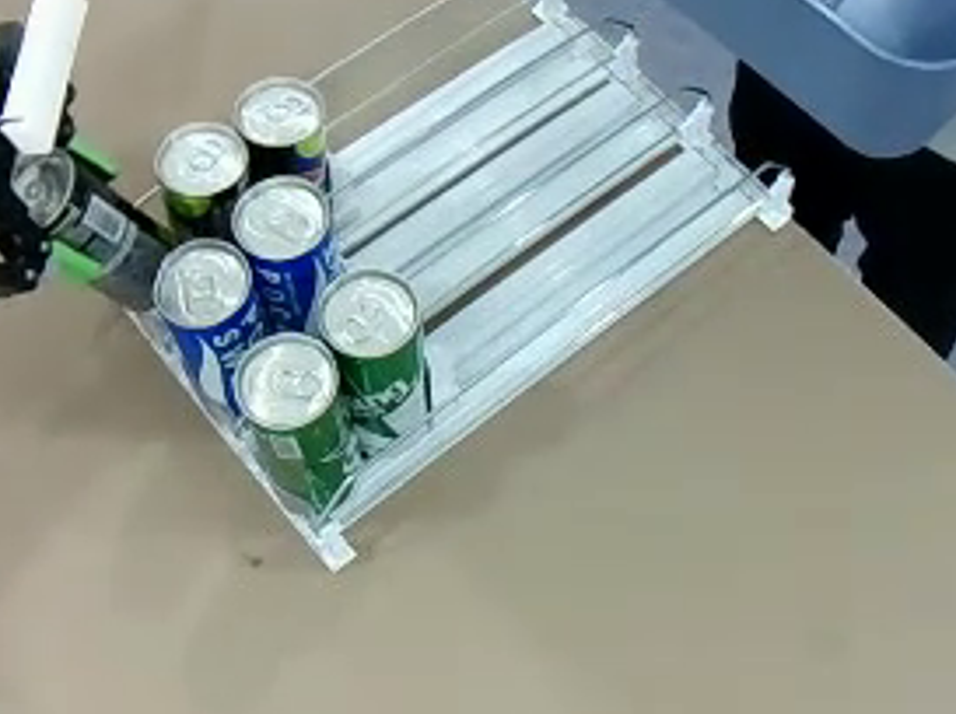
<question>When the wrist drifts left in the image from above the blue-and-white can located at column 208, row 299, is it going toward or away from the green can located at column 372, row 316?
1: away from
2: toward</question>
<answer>1</answer>
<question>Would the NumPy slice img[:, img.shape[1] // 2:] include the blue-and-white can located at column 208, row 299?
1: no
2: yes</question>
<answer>1</answer>
